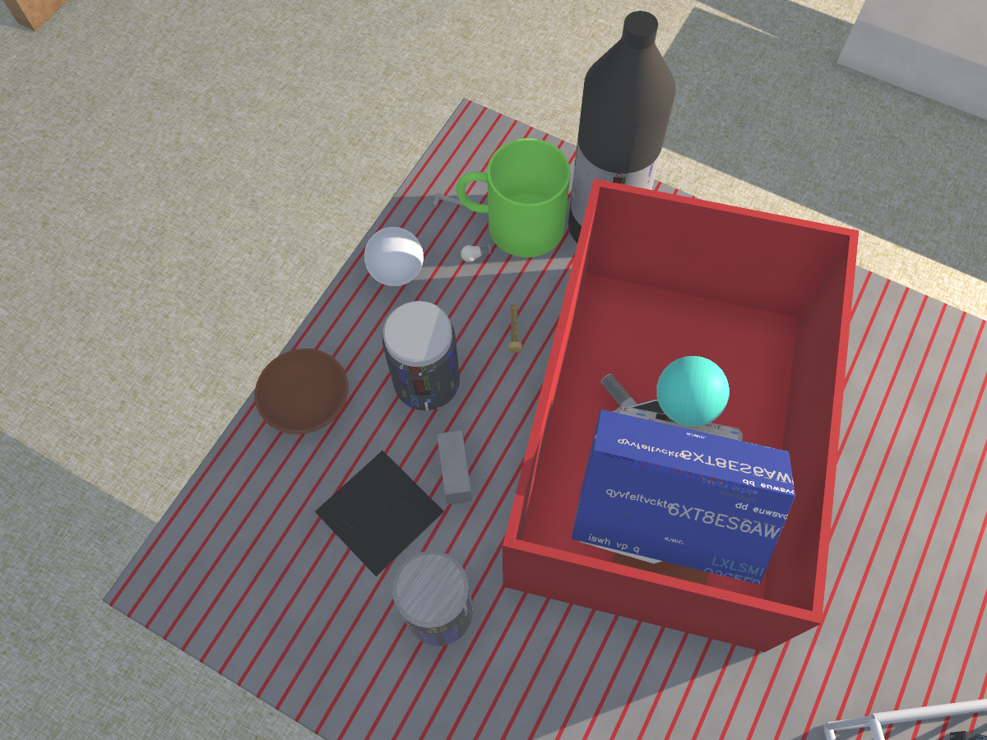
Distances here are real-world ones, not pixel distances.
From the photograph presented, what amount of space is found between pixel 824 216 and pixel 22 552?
1655 millimetres

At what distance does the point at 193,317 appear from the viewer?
5.771 ft

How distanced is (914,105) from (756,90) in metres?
0.342

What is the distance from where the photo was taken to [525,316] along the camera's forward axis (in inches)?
40.18

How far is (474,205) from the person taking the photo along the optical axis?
1.047 metres

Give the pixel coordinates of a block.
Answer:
(454, 467)

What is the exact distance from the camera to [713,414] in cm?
82.4

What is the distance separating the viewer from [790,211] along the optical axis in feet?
6.064

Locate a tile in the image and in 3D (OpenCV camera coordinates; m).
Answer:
(379, 512), at (-0.117, 0.147, 0.923)

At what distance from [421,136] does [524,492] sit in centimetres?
134.1

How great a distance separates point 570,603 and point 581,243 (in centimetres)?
35.3

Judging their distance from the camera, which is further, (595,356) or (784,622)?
(595,356)

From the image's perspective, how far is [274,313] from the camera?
1.761m

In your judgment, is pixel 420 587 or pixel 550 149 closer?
pixel 420 587

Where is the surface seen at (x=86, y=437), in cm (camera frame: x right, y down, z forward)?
(-75.1, 12.5, 165.6)

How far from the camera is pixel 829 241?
876mm

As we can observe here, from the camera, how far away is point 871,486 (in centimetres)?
93.2

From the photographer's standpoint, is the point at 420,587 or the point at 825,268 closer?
the point at 420,587

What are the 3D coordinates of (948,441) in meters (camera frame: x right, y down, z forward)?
(0.483, 0.076, 0.952)
